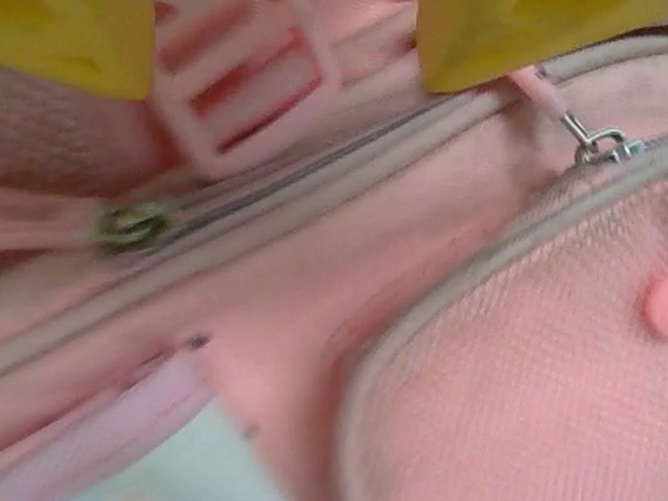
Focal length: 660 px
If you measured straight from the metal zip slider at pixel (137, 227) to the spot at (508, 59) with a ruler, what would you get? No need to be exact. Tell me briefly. 6 cm
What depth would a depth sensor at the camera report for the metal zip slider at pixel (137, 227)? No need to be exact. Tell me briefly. Looks like 11 cm.
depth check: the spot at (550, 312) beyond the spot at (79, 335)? yes
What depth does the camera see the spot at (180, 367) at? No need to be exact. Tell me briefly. Around 11 cm.
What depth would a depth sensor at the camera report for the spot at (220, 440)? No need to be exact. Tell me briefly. Estimated at 11 cm.
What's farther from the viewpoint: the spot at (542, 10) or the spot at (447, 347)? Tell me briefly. The spot at (447, 347), I'd say.
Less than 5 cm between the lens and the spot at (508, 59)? no
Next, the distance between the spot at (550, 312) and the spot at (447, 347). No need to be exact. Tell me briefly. approx 2 cm
